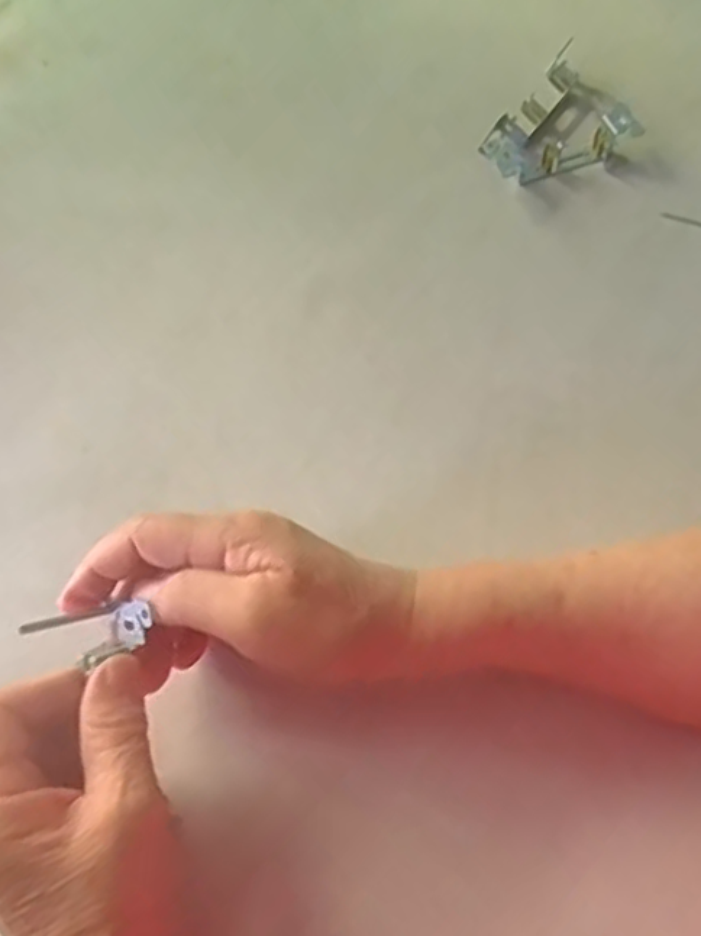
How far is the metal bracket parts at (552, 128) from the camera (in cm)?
56.6
